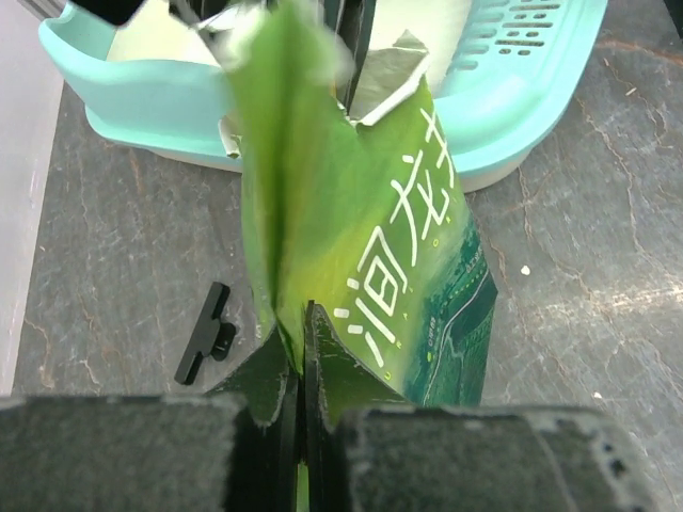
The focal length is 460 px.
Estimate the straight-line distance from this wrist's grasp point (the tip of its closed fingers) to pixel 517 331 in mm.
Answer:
251

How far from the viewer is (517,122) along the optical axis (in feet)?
0.969

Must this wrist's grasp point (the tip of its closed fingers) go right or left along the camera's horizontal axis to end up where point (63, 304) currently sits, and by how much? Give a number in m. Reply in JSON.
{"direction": "left", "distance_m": 0.313}

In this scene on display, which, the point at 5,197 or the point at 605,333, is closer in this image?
the point at 605,333

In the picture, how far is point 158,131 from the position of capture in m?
0.402

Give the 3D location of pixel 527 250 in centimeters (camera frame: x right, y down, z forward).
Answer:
(14.4, -0.5, 36.9)

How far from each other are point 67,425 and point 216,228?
0.458 metres

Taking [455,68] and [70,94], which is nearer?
[455,68]

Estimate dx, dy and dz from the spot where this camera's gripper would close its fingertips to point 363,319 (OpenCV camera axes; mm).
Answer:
(20, 5, 30)

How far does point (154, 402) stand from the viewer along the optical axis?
0.111 ft

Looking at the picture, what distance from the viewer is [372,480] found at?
0.104ft

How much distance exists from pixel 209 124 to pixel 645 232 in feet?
1.104

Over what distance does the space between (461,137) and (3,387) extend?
55.6 cm

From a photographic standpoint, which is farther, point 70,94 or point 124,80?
point 70,94

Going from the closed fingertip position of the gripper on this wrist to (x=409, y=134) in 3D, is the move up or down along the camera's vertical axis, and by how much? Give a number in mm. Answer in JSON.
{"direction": "up", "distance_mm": 71}

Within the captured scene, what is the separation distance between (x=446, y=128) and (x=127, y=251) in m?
0.380

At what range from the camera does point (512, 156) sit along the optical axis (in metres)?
0.299

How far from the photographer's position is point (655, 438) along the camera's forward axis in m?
0.306

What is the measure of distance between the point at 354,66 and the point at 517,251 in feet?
0.749

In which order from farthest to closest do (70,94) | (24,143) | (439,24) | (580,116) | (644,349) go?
1. (70,94)
2. (24,143)
3. (439,24)
4. (580,116)
5. (644,349)

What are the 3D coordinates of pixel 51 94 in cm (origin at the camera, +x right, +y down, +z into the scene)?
(-42.5, -23.7, 64.3)

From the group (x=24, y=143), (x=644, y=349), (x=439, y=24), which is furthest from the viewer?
(x=24, y=143)

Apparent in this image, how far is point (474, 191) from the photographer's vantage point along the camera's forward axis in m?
0.397

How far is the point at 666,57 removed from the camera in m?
0.381

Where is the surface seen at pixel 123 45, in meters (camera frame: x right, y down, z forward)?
(-0.244, -0.235, 0.495)

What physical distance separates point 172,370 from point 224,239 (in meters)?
0.139

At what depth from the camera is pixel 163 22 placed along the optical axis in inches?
21.13
